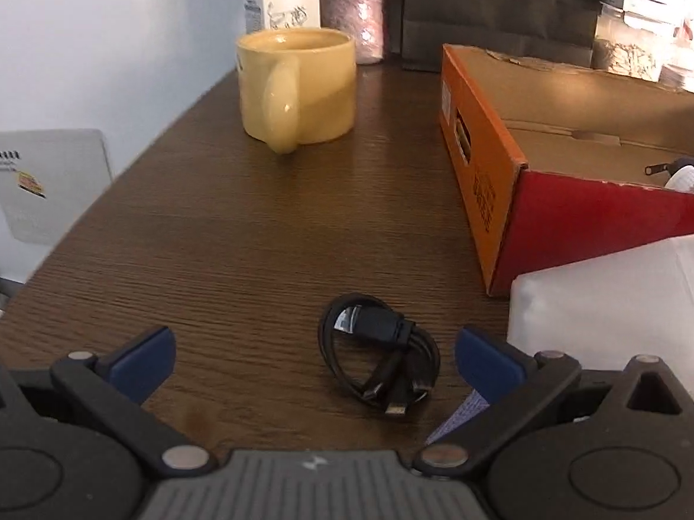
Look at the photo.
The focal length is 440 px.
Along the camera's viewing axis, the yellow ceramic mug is 28.7 centimetres out.
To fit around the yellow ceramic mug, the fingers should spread 9.1 centimetres.
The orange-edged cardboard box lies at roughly 34.0 centimetres from the camera.
